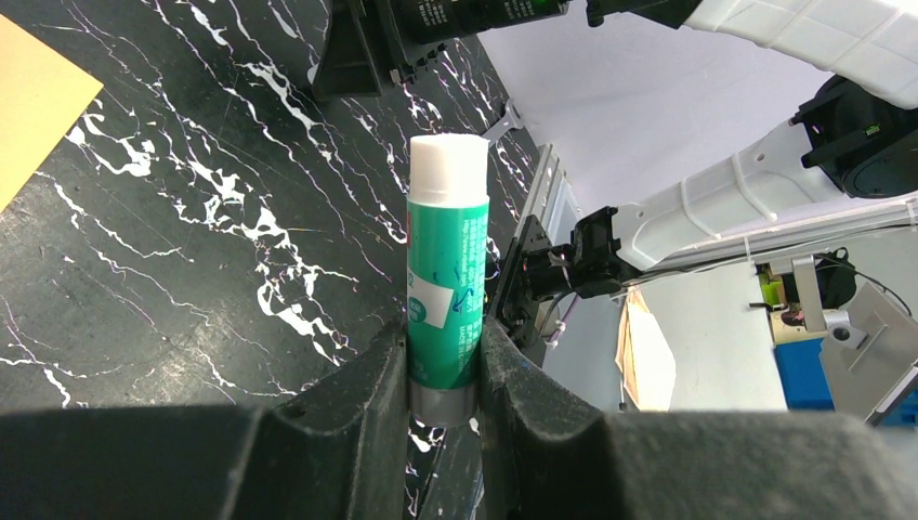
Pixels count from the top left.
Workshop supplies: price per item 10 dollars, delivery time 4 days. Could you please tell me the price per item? 10 dollars
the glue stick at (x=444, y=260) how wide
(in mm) 18 mm.
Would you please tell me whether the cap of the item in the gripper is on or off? The cap is on.
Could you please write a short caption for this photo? A robot gripper holds a green and white glue stick above a dark marbled surface, with white robot arms nearby.
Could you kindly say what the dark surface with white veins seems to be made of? It seems to be made of black marble or a marble-patterned material.
